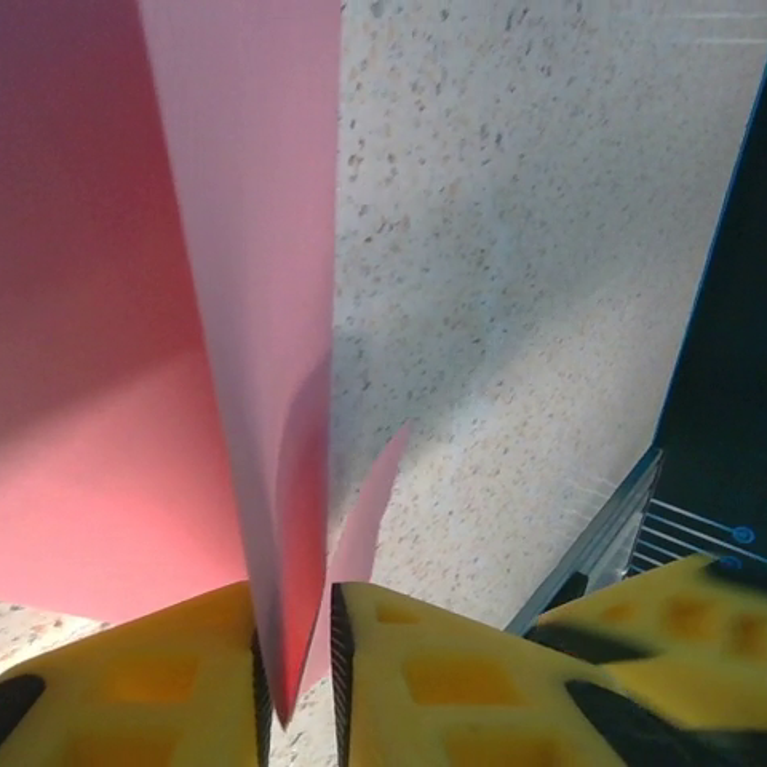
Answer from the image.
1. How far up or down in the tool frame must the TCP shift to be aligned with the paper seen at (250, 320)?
For the arm to point straight at the paper seen at (250, 320), its up/down shift in the gripper's own frame is 25 mm up.
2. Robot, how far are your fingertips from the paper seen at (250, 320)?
The straight-line distance between the gripper tips and the paper seen at (250, 320) is 61 mm.
